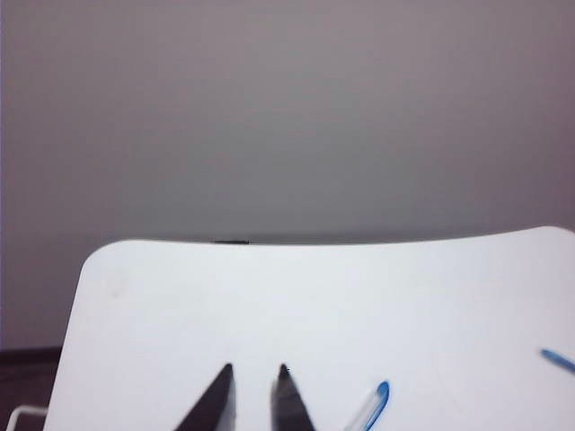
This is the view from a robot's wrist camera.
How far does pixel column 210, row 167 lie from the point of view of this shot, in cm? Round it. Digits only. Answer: 80
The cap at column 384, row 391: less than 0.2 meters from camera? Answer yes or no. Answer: No.
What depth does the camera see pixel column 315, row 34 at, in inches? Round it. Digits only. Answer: 27
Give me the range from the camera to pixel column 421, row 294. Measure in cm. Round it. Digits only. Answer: 48
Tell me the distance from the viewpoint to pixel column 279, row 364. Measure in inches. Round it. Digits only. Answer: 15
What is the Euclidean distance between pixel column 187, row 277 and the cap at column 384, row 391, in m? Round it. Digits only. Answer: 0.24
